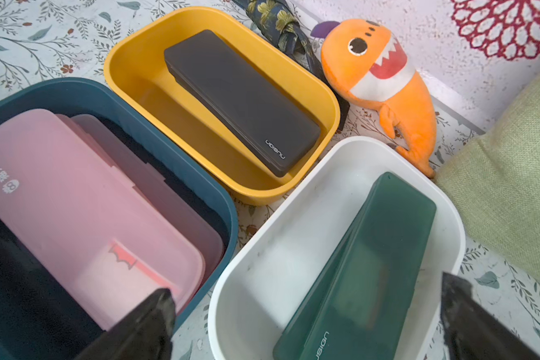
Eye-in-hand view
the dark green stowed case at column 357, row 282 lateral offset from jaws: right 0.04 m
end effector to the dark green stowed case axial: 0.12 m
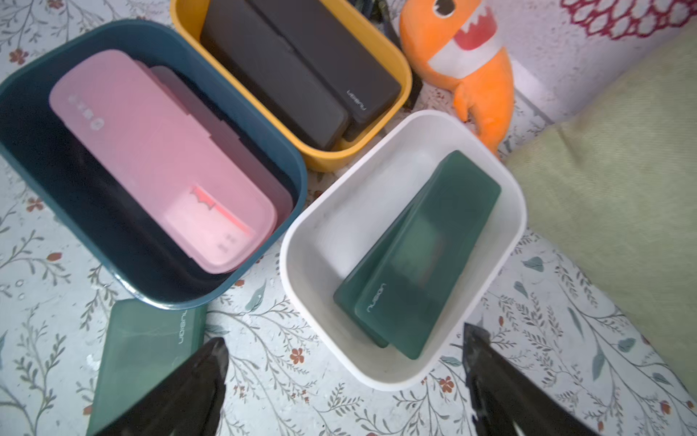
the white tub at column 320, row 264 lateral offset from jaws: left 0.03 m
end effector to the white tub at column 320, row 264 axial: 0.15 m
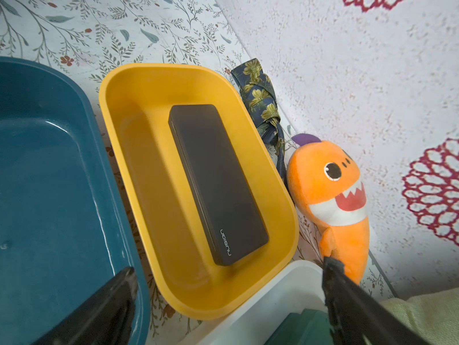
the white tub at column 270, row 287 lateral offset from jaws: right 0.04 m
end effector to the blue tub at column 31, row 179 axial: 0.09 m
